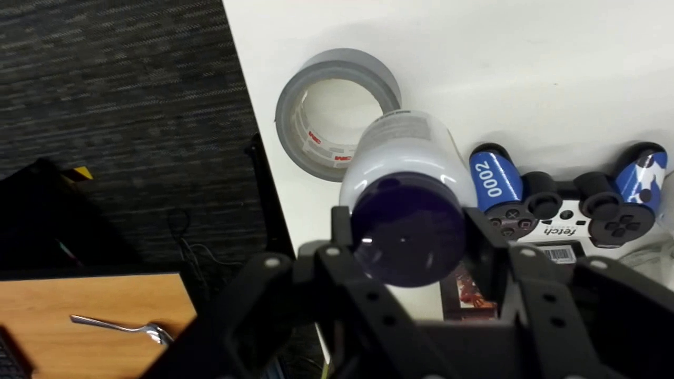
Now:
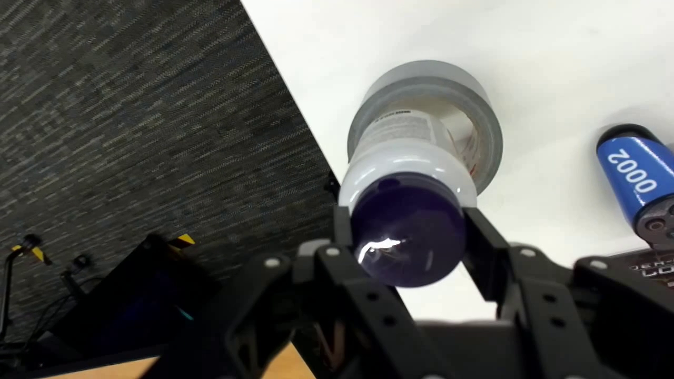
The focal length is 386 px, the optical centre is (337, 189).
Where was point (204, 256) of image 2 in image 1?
[100, 194]
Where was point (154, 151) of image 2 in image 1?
[64, 69]
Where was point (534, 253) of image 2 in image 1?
on the gripper
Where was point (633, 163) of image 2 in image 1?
[490, 173]
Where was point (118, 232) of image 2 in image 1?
[0, 148]
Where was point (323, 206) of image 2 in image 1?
[239, 168]
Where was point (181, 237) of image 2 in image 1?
[78, 169]
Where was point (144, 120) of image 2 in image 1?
[59, 32]
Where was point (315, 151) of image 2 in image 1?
[243, 113]
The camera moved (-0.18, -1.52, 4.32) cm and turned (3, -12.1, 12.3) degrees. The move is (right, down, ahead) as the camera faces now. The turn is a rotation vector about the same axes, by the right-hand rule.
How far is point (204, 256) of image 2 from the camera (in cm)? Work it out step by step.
Same point in image 1: (100, 194)
Lens distortion: small
With the camera's turn undone = (100, 194) rotated by (-3, 12.1, -12.3) degrees = (207, 250)
Disparity in y = 250 - 256 = -6 px, too small to triangulate
Depth by eye ≈ 152.9 cm
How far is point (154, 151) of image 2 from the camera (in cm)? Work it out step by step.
Same point in image 1: (64, 69)
Lens distortion: small
With the camera's turn undone = (64, 69) rotated by (-3, 12.1, -12.3) degrees = (159, 148)
Disparity in x = 159 - 154 = 5 px, too small to triangulate
Depth by eye ≈ 134.0 cm
